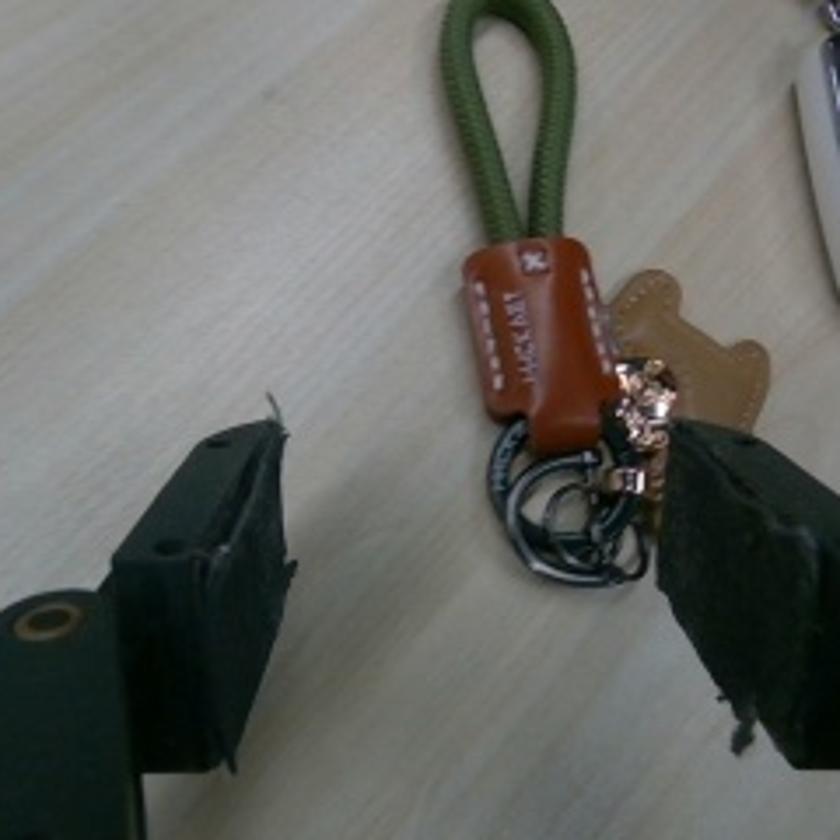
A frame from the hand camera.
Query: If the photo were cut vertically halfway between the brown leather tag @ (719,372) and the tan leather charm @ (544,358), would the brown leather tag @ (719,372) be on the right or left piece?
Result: right
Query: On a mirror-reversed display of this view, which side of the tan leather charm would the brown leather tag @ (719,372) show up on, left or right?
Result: left
